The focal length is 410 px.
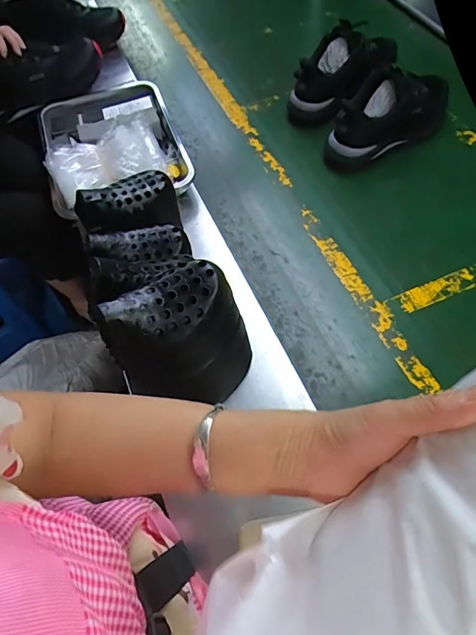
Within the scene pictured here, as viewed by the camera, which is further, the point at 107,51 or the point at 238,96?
the point at 107,51

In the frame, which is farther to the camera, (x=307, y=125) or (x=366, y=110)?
(x=307, y=125)

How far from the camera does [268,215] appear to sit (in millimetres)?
789

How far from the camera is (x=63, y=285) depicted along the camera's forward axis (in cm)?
96.6

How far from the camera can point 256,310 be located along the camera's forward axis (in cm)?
67.1

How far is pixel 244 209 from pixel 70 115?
419 millimetres

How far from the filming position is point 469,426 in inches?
7.86

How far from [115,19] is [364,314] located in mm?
888

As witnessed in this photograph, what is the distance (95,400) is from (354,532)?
196mm

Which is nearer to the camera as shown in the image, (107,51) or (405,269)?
(405,269)

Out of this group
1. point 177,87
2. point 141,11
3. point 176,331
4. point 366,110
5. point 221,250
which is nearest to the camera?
point 176,331

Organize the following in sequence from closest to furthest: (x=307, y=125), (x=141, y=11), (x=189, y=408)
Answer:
(x=189, y=408) < (x=307, y=125) < (x=141, y=11)

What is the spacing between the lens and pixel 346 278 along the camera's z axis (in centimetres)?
71.0

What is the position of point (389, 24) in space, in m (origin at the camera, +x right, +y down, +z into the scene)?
(0.393, -0.763, 1.074)

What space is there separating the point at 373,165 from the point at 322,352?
41.7 centimetres

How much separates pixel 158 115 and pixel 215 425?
2.478 ft

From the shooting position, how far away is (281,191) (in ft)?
2.662

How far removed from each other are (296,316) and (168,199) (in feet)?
0.901

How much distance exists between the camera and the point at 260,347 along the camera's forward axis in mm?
621

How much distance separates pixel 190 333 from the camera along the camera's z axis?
461 mm

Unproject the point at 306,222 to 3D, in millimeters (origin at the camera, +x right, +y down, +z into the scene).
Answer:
(128, -178, 774)

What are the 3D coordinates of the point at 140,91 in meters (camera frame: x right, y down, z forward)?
(-0.205, -0.477, 0.870)

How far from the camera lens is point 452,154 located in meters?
0.849
